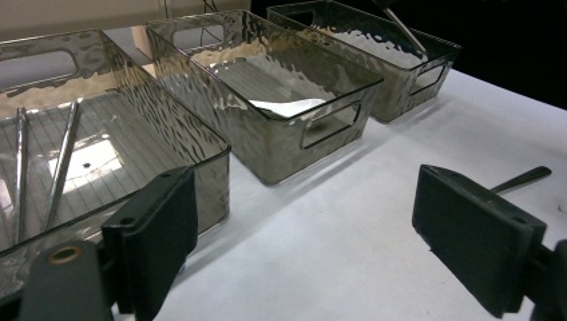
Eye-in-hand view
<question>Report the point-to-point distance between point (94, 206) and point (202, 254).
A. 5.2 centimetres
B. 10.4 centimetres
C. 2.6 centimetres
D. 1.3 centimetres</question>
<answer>B. 10.4 centimetres</answer>
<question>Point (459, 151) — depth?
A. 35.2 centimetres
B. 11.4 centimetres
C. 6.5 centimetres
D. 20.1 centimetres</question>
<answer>A. 35.2 centimetres</answer>
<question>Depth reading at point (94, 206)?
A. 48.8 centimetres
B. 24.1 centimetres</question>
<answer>B. 24.1 centimetres</answer>
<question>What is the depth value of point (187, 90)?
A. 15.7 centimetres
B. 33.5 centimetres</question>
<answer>B. 33.5 centimetres</answer>
